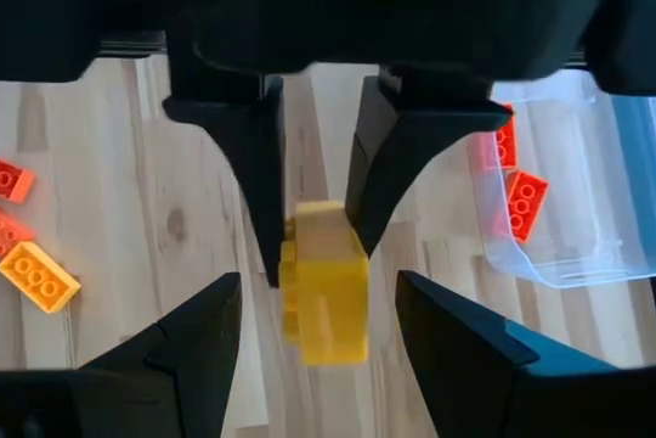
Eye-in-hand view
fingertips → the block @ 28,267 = 0.355 m
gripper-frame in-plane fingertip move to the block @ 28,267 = 0.249 m to the left, 0.113 m down
